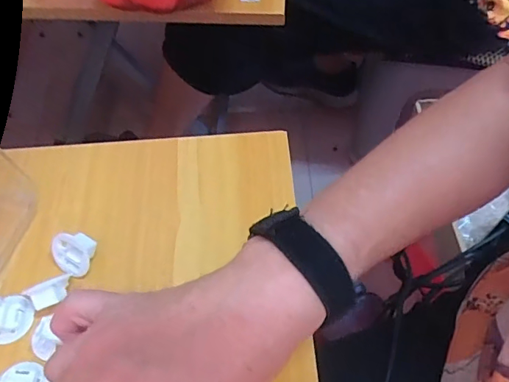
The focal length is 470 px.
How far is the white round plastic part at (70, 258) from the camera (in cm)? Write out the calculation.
Edges: (50, 251), (95, 251)
Physical size ≈ 3.2 cm
Size in pixels = 95 − 50 = 45 px
Depth = focal length × physical size ÷ size in pixels = 470 × 3.2 ÷ 45 = 33.4 cm
